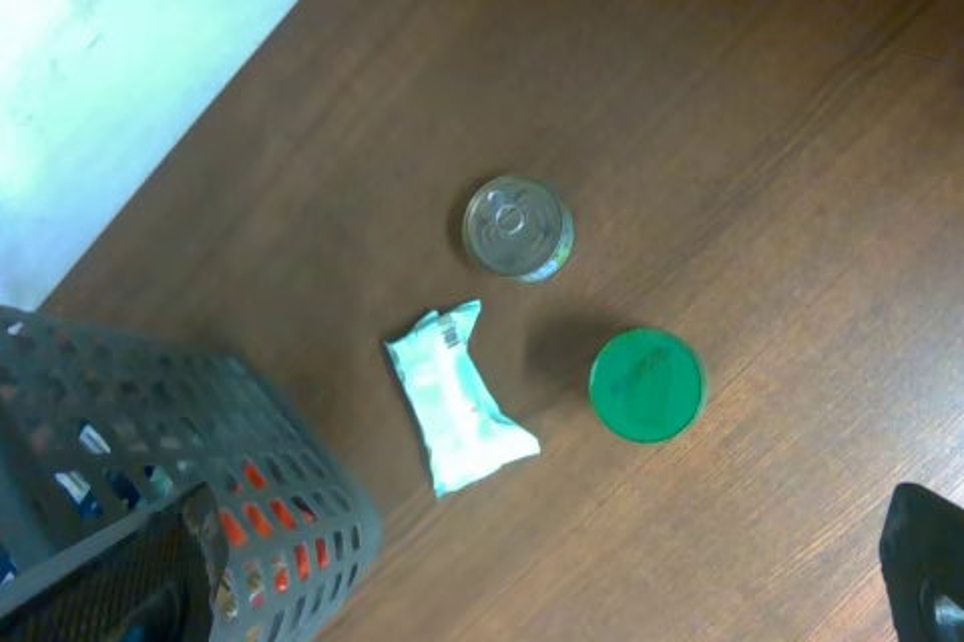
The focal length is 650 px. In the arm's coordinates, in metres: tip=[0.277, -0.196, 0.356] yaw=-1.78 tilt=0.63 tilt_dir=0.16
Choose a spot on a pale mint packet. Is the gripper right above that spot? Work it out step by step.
Pale mint packet: at (474, 440)
Going straight down, the gripper lands at: (687, 417)
Error right in the image ≈ -0.148 m
Error up in the image ≈ -0.022 m
Image right, in the arm's axes = (cos(yaw), sin(yaw)) = (cos(-1.78), sin(-1.78)) = (-0.208, -0.978)
Image up, in the arm's axes = (-sin(yaw), cos(yaw)) = (0.978, -0.208)
Move = error right · image right + error up · image up = -0.148 · (-0.208, -0.978) + (-0.022) · (0.978, -0.208) = (0.009, 0.149) m
Goal = tip + move = (0.277, -0.196) + (0.009, 0.149) = (0.286, -0.047) m
Length of the move = √(0.009² + 0.149²) = 0.149 m
Lined up (within 0.02 m)? 0.149 ≥ 0.02, so no
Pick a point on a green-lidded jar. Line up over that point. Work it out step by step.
Green-lidded jar: at (649, 384)
Going straight down, the gripper lands at: (687, 417)
Error right in the image ≈ -0.021 m
Error up in the image ≈ 0.018 m
Image right, in the arm's axes = (cos(yaw), sin(yaw)) = (cos(-1.78), sin(-1.78)) = (-0.208, -0.978)
Image up, in the arm's axes = (-sin(yaw), cos(yaw)) = (0.978, -0.208)
Move = error right · image right + error up · image up = -0.021 · (-0.208, -0.978) + 0.018 · (0.978, -0.208) = (0.022, 0.017) m
Goal = tip + move = (0.277, -0.196) + (0.022, 0.017) = (0.299, -0.179) m
Length of the move = √(0.022² + 0.017²) = 0.028 m
Already lined up (within 0.02 m)? 0.028 ≥ 0.02, so no
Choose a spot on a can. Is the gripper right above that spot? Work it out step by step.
Can: at (519, 229)
Going straight down, the gripper lands at: (687, 417)
Error right in the image ≈ -0.118 m
Error up in the image ≈ 0.125 m
Image right, in the arm's axes = (cos(yaw), sin(yaw)) = (cos(-1.78), sin(-1.78)) = (-0.208, -0.978)
Image up, in the arm's axes = (-sin(yaw), cos(yaw)) = (0.978, -0.208)
Move = error right · image right + error up · image up = -0.118 · (-0.208, -0.978) + 0.125 · (0.978, -0.208) = (0.147, 0.089) m
Goal = tip + move = (0.277, -0.196) + (0.147, 0.089) = (0.424, -0.107) m
Length of the move = √(0.147² + 0.089²) = 0.172 m
Lined up (within 0.02 m)? 0.172 ≥ 0.02, so no
